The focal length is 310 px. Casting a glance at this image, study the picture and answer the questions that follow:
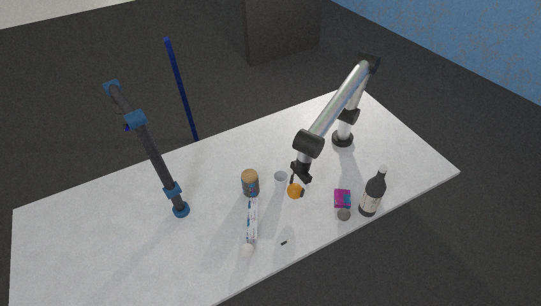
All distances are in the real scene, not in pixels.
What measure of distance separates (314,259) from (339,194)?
0.694m

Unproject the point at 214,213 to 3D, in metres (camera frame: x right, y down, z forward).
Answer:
(-0.251, 0.271, 1.365)

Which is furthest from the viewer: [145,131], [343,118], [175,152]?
[175,152]

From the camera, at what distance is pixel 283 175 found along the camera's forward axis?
141.4cm

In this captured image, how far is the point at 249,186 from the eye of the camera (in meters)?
1.340

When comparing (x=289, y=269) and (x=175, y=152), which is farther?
(x=289, y=269)

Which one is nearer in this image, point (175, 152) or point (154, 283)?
point (154, 283)

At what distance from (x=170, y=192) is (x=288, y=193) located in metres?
0.486

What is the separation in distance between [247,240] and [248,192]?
0.219 meters

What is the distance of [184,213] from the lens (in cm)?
133.5

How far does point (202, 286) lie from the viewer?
45.69 inches

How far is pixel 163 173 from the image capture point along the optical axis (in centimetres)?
117.1

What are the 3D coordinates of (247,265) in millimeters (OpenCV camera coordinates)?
(-92, 443, 1209)

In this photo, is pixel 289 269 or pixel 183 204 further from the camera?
pixel 289 269

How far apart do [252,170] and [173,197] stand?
0.350 m

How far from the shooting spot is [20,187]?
7.586 ft

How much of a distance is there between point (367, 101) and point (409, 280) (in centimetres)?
108.6

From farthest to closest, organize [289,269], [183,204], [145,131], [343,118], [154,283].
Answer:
[289,269]
[343,118]
[183,204]
[154,283]
[145,131]

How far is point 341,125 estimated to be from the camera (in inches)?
60.11

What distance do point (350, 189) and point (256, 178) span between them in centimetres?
44.9

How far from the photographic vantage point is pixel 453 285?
5.816 feet

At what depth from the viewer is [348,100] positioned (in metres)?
1.253

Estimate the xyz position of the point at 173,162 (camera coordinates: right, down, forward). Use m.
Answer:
(-0.497, 0.047, 1.569)
